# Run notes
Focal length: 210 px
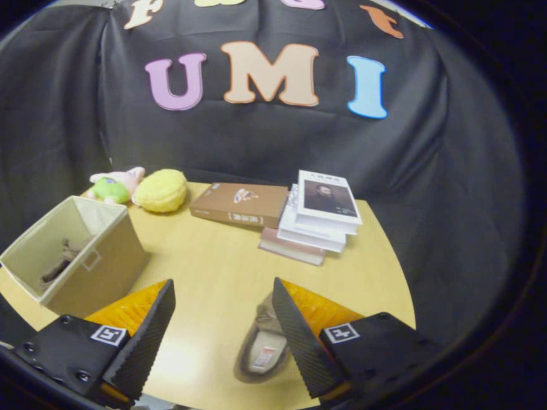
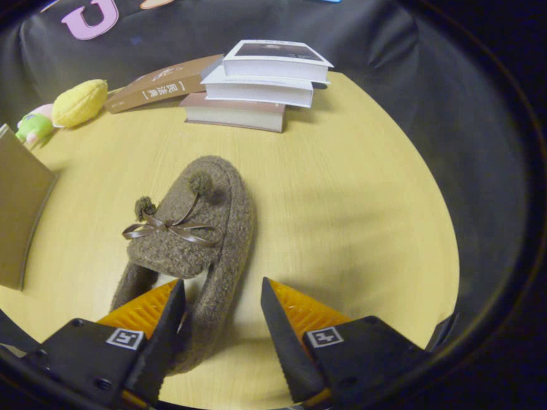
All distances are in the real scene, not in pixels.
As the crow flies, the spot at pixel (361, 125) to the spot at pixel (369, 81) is 18.7 in.
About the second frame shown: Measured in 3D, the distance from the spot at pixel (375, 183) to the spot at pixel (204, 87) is 12.8 in.
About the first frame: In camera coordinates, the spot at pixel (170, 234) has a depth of 19.8 in.
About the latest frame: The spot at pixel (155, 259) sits 4.6 in from the camera.
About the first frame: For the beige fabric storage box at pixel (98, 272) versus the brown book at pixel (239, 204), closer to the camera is the beige fabric storage box.
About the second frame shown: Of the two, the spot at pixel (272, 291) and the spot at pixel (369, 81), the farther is the spot at pixel (369, 81).
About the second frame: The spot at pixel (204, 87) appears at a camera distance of 11.2 in.
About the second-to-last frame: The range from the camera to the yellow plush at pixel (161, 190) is 21.0 in.
